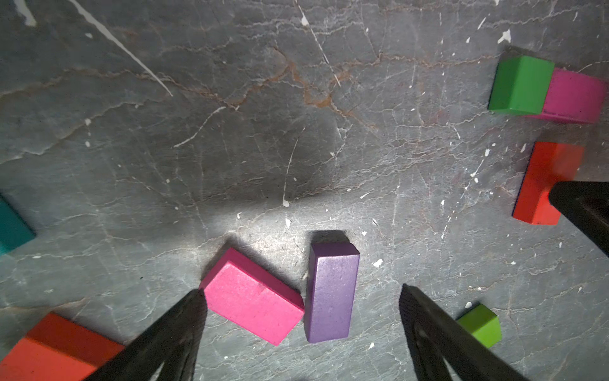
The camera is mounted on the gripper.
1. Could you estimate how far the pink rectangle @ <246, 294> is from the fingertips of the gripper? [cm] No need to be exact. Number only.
4
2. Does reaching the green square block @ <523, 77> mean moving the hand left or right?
right
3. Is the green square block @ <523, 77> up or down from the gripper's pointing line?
up
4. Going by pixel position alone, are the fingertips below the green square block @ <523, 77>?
yes
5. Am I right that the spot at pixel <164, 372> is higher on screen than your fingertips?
no
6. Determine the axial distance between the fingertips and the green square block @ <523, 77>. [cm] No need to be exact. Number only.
8
